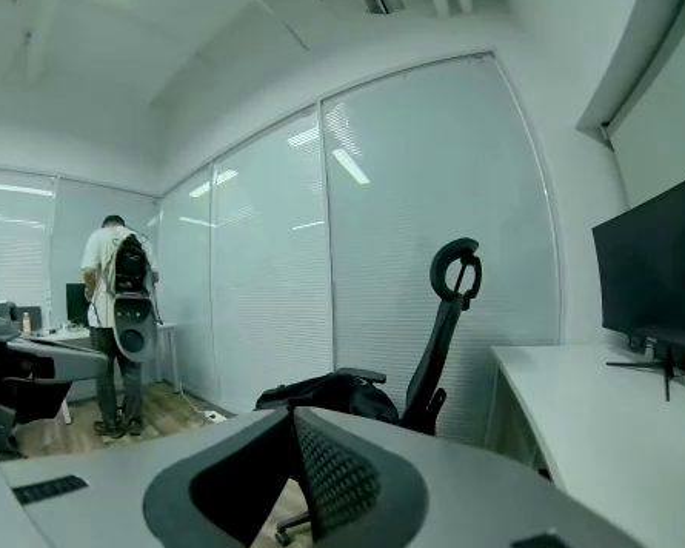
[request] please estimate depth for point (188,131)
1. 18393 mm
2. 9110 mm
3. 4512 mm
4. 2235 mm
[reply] 4
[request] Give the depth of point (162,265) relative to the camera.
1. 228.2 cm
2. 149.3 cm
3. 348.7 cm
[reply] 1
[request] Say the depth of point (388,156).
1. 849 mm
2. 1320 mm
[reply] 2
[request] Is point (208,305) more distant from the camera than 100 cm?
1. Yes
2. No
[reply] 1
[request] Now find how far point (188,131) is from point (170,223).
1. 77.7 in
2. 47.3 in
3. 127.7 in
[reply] 2
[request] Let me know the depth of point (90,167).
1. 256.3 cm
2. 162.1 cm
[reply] 2
